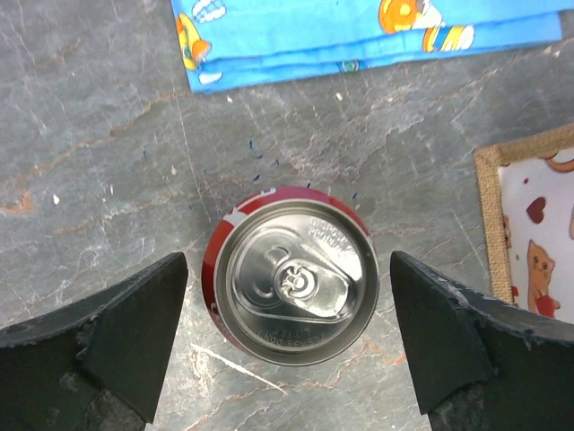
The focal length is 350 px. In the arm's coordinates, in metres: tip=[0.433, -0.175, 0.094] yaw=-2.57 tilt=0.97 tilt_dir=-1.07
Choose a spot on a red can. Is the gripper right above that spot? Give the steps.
Red can: at (290, 271)
Spot straight below the gripper: (286, 259)
Offset right in the image ≈ -0.002 m
Offset up in the image ≈ -0.003 m
Image right, in the arm's axes = (cos(yaw), sin(yaw)) = (cos(-2.57), sin(-2.57)) = (-0.841, -0.541)
Image up, in the arm's axes = (-sin(yaw), cos(yaw)) = (0.541, -0.841)
Move = offset right × image right + offset up × image up = -0.002 × (-0.841, -0.541) + (-0.003) × (0.541, -0.841) = (0.000, 0.004) m
New position = tip + move = (0.433, -0.175) + (0.000, 0.004) = (0.433, -0.171) m
Distance to move = √(0.000² + 0.004²) = 0.004 m
Lined up (within 0.02 m)? 0.004 < 0.02, so yes
